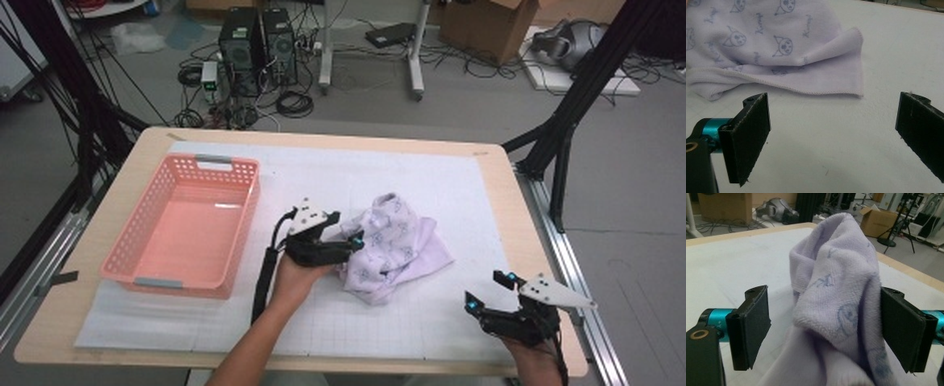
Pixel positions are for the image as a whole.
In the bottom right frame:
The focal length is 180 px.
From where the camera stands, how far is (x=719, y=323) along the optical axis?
7.3 centimetres

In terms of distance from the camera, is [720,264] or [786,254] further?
[786,254]

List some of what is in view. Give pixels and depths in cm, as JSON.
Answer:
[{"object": "towel", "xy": [835, 273], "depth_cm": 10.3}]

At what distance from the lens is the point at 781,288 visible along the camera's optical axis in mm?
260

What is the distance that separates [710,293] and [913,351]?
231mm

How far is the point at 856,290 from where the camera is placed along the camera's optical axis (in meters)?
0.10

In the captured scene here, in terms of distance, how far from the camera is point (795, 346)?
0.09 m

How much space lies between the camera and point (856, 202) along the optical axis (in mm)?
4157

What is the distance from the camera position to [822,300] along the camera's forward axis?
0.09m

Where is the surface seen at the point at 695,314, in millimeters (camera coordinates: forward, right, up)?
(190, -135, -28)

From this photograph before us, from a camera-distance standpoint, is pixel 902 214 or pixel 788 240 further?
pixel 902 214

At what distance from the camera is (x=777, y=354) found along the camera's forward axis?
17.4 centimetres

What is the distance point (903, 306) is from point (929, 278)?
43.0cm

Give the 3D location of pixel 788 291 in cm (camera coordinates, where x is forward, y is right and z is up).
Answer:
(25.7, -4.0, -0.3)

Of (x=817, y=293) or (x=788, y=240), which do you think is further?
(x=788, y=240)

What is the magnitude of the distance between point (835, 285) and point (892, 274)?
313mm

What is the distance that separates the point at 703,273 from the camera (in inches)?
9.76

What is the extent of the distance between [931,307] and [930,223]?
318.8cm
